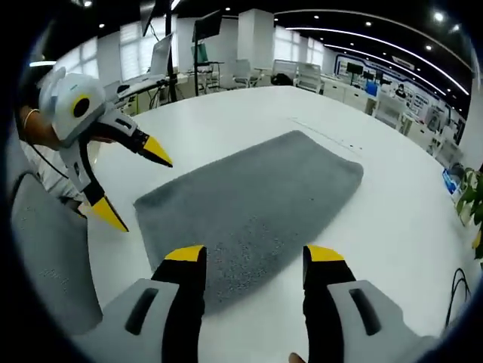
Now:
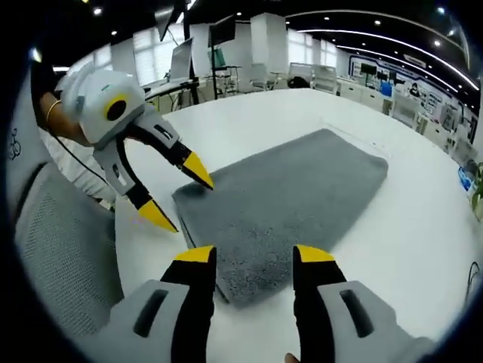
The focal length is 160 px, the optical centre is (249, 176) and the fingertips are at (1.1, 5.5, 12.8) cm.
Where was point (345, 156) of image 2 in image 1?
[318, 159]
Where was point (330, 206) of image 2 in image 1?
[301, 209]
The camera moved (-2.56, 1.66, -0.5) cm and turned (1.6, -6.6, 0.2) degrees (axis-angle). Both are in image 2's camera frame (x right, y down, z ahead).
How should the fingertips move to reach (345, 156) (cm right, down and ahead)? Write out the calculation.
Same point in image 1: (318, 159)
Lens distortion: too large to triangulate
Estimated depth ≈ 28.3 cm
Right of the camera ≈ 19.4 cm
Down from the camera ≈ -4.0 cm
Offset = (right, down, depth) - fingertips = (19.4, -4.0, 28.3) - (1.1, 5.5, 12.8) = (18.3, -9.5, 15.5) cm
Between the fingers? no
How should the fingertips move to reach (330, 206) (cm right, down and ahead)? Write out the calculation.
Same point in image 1: (301, 209)
Lens distortion: small
With the camera's turn undone = (301, 209) rotated by (-1.6, 6.6, -0.2) degrees = (323, 215)
Shift in y = 215 - 206 = 9 px, too small to triangulate
Estimated depth ≈ 19.4 cm
Right of the camera ≈ 10.8 cm
Down from the camera ≈ 4.1 cm
Offset = (right, down, depth) - fingertips = (10.8, 4.1, 19.4) - (1.1, 5.5, 12.8) = (9.7, -1.4, 6.6) cm
Between the fingers? no
